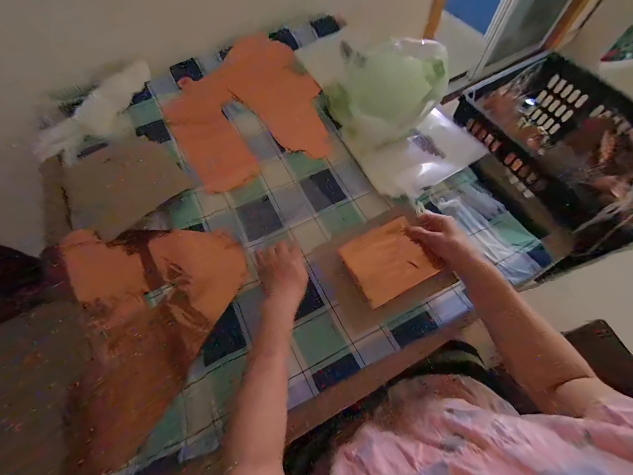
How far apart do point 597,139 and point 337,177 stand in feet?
2.072

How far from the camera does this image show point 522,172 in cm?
58.5

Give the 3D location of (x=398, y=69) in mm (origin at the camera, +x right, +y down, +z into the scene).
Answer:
(171, -351, 567)

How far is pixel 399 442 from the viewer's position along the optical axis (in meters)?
0.346

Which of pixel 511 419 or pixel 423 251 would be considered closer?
pixel 511 419

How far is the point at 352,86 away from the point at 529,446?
0.658m

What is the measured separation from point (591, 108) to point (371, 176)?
0.562m

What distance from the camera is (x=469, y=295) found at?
44.0 cm

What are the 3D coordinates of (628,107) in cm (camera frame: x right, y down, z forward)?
(68.0, -28.2, 59.1)

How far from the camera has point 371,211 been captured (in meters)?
0.558

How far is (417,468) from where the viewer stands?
0.961 ft

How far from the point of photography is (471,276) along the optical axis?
1.430 feet

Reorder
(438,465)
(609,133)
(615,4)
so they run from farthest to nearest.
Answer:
(609,133)
(615,4)
(438,465)

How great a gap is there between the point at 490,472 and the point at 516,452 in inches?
1.33

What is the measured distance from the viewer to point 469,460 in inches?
10.88

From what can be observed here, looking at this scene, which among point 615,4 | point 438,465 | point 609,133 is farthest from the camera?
point 609,133

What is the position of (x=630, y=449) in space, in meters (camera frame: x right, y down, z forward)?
(0.257, 0.174, 0.222)

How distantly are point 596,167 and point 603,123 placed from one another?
10.0cm

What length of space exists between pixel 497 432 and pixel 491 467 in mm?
46

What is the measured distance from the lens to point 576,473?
8.83 inches

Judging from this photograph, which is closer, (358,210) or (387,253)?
(387,253)

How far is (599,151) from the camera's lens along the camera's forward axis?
638 mm

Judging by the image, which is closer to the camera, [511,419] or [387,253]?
[511,419]
